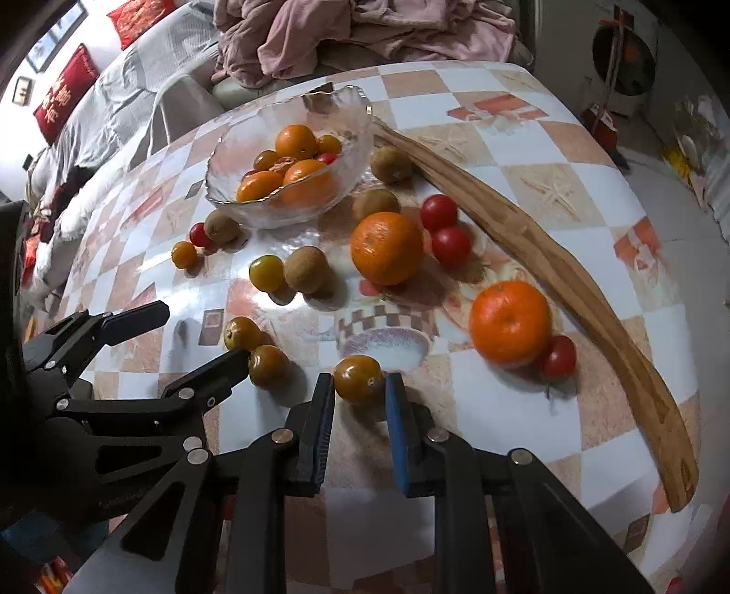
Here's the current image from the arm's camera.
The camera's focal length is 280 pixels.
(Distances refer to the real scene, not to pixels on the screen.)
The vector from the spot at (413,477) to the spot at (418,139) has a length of 8.9 inches.
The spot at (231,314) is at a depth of 6.7 inches.
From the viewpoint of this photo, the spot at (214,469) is 2.5 inches away.
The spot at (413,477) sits 2.5 inches from the camera.
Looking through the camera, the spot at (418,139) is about 7.5 inches away.
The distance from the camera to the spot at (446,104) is 8.0 inches.
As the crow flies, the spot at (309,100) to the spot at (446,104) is 5.1 inches.
